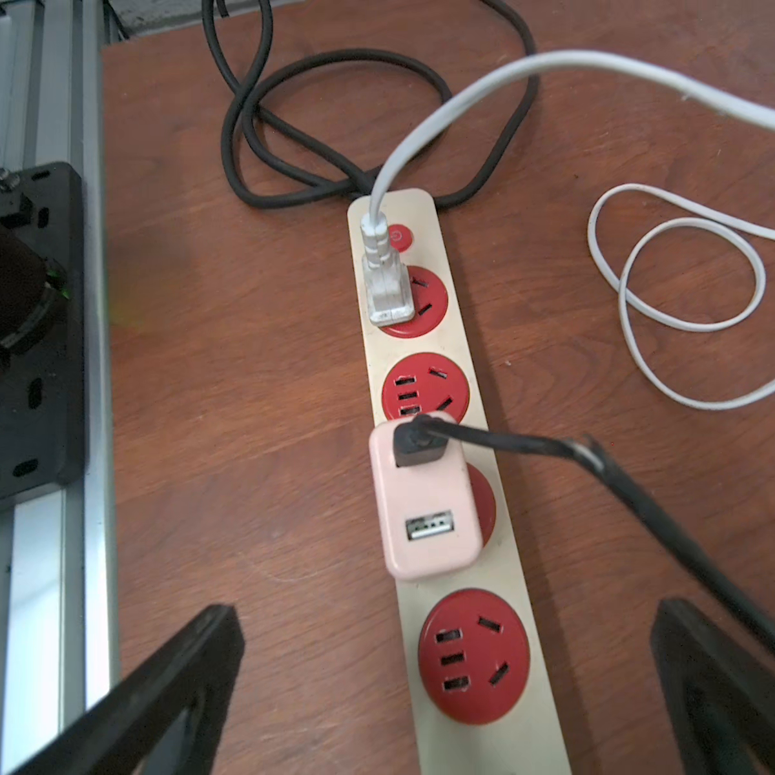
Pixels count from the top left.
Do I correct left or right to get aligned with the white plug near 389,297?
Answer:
Left
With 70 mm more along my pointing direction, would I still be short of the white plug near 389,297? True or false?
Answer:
True
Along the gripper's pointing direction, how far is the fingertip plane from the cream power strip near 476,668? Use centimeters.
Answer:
About 2.3 cm
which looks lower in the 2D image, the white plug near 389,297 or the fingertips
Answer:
The fingertips
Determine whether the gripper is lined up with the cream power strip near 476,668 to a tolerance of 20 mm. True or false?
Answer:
False
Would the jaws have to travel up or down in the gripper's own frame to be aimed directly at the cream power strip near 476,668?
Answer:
Down
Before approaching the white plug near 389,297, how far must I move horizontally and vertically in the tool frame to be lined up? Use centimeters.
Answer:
2.6 cm to the left; 3.6 cm up
